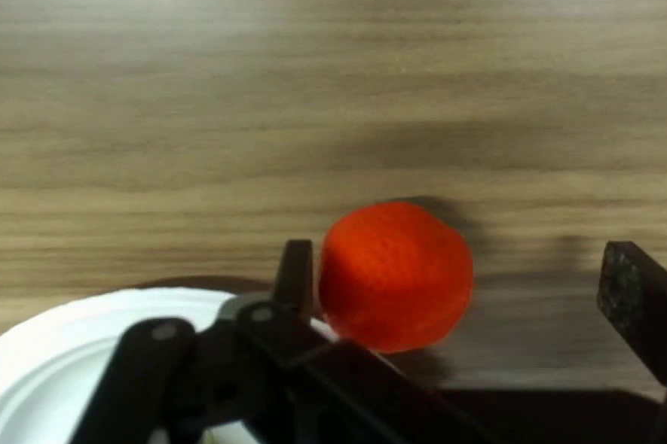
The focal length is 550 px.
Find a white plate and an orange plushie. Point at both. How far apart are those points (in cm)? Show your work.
White plate: at (11, 405), depth ≈ 20.8 cm
Orange plushie: at (397, 259), depth ≈ 14.6 cm
Offset in the image plane ≈ 15.4 cm
Depth offset = 20.8 - 14.6 = 6.2 cm
Straight-line distance = sqrt(offset in the image plane^2 + depth offset^2) = sqrt(15.4^2 + 6.2^2) = 16.6 cm
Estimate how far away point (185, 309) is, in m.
0.177
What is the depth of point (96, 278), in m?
0.201
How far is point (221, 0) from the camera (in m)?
0.169
